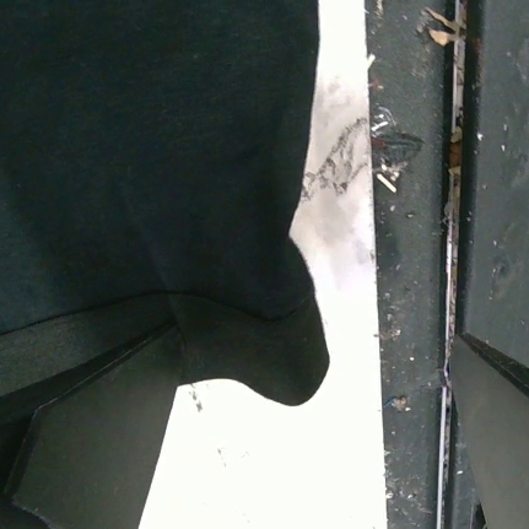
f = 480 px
is the black fabric garment @ [119, 129] left of the jaws
Yes or no?
Answer: Yes.
In the direction the fingers point, how far is the black fabric garment @ [119, 129] ahead of the jaws? Reply in plain English.
Answer: In the pointing direction, the distance still to close between the jaws and the black fabric garment @ [119, 129] is 2.3 cm.
